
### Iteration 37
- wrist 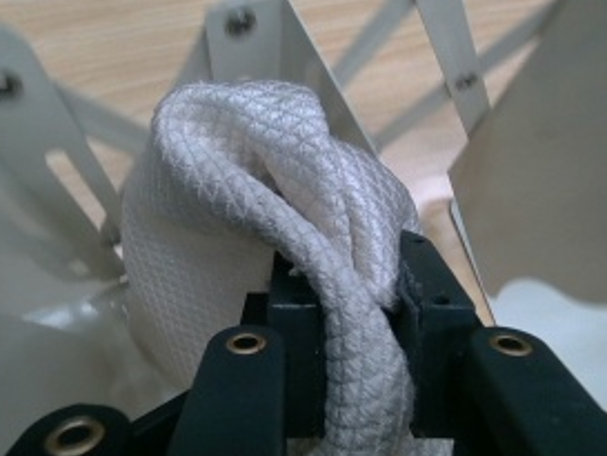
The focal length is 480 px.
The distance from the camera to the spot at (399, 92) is 318 mm.
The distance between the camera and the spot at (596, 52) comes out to 170 mm.
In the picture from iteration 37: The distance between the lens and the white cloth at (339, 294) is 83 mm.
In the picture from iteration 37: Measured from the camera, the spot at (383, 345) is 82 mm away.

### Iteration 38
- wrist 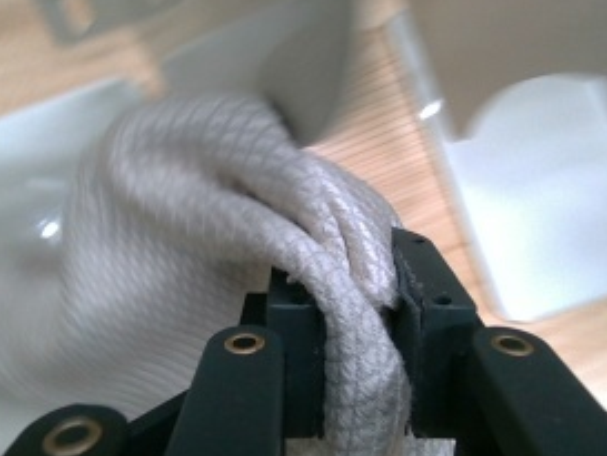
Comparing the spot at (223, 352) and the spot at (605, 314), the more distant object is the spot at (605, 314).

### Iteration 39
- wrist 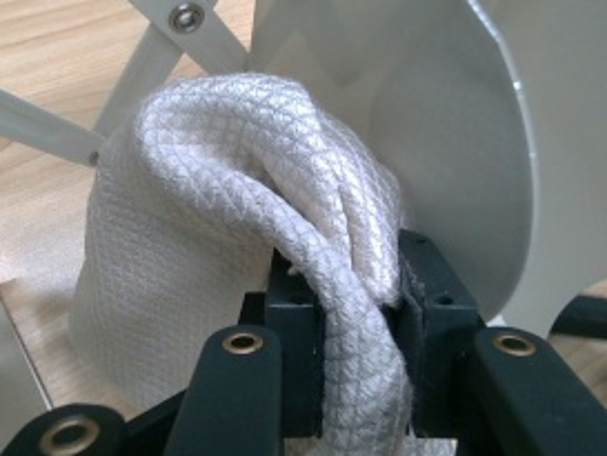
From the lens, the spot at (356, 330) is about 80 mm away.
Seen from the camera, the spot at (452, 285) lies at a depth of 82 mm.
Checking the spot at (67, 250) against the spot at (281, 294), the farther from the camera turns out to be the spot at (67, 250).
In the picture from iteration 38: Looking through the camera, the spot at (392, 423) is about 78 mm away.

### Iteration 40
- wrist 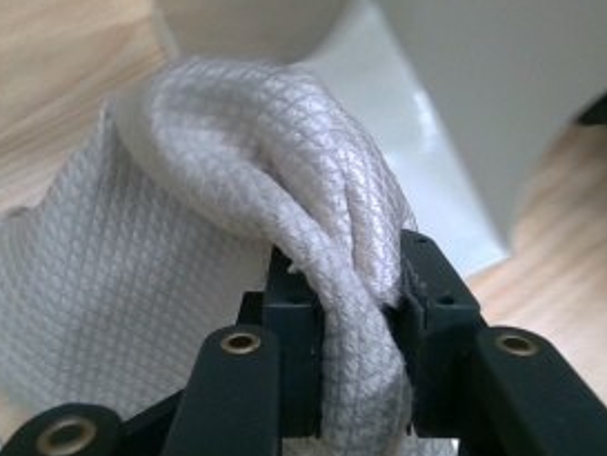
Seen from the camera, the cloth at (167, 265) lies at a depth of 115 mm.
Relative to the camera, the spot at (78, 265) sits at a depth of 113 mm.
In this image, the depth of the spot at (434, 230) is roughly 174 mm.
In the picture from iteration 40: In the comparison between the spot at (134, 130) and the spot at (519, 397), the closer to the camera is the spot at (519, 397).
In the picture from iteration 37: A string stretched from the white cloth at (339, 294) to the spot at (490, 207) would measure 186 mm.

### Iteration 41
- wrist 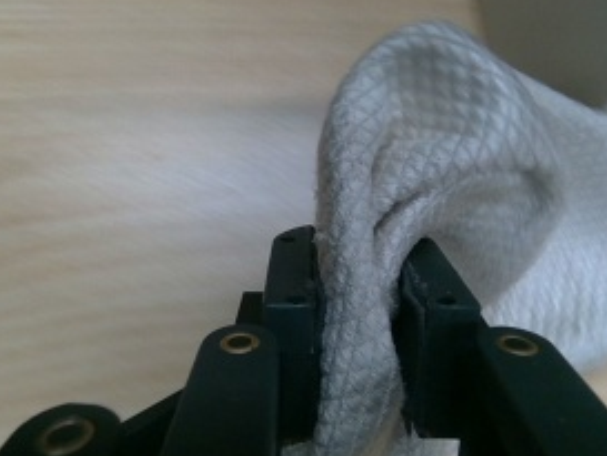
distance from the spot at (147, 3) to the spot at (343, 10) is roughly 60 mm

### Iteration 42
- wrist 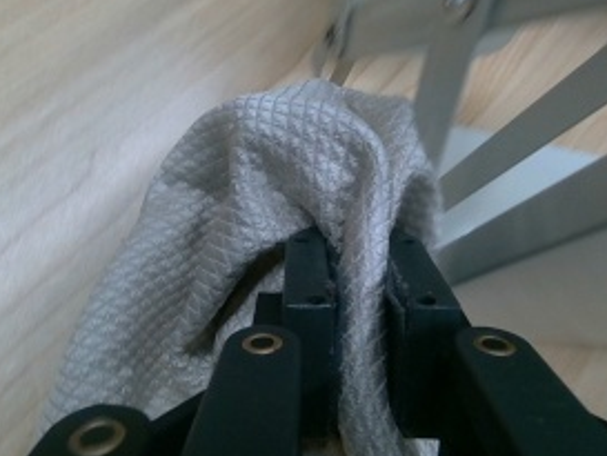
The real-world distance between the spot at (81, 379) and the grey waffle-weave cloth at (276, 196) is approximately 60 mm.
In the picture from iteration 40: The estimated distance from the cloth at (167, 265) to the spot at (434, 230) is 100 mm.
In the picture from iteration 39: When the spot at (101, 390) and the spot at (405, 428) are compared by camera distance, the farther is the spot at (101, 390).
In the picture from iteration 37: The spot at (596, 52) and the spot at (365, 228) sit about 135 mm from each other.
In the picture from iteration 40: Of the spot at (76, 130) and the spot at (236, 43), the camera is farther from the spot at (236, 43).
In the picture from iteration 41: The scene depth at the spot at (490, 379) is 66 mm.
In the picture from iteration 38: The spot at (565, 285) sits 184 mm from the camera.
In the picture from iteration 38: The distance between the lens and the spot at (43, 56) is 179 mm.
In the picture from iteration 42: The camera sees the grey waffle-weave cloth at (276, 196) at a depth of 102 mm.
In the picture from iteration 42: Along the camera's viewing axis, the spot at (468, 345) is 70 mm out.
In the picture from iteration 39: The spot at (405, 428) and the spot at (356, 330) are 19 mm apart.
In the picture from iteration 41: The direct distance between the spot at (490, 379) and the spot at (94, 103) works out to 124 mm.
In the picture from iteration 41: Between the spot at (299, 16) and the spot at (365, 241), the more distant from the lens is the spot at (299, 16).
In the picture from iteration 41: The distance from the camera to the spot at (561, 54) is 138 mm.
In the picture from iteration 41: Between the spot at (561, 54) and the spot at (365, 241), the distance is 96 mm.
